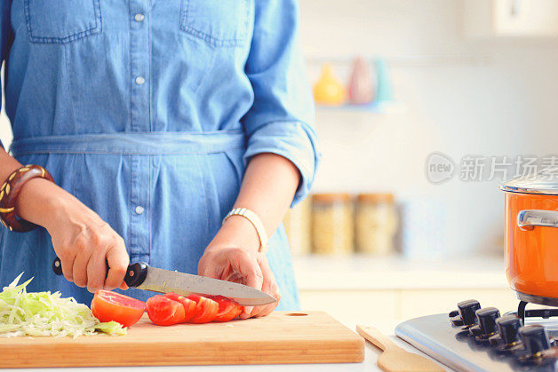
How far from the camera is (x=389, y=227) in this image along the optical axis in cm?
250

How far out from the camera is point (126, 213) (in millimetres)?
1006

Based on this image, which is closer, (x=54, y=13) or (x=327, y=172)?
(x=54, y=13)

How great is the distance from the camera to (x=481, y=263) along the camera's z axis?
94.5 inches

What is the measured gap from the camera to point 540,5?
2.32 metres

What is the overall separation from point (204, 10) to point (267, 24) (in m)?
0.11

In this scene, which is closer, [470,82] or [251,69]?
[251,69]

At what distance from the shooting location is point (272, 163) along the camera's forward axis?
1018 mm

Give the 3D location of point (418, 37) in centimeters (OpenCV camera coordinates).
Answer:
(48, -51, 261)

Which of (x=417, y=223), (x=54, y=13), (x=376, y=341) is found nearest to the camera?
(x=376, y=341)

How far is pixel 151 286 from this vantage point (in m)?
0.85

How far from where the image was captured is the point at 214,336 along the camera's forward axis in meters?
0.74

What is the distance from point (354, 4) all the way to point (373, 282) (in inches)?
39.8

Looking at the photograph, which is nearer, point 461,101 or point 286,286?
point 286,286

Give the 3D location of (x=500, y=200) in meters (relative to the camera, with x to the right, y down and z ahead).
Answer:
(0.79, 0.05, 2.71)

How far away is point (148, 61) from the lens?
1011mm

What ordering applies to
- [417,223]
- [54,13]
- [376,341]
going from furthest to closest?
[417,223]
[54,13]
[376,341]

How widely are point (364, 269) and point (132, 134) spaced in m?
1.30

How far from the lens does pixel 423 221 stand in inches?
96.0

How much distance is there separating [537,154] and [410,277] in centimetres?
88

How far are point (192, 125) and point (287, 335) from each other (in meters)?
0.39

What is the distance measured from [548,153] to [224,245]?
2.07 m

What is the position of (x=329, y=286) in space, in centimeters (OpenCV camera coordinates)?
(14, 28, 209)
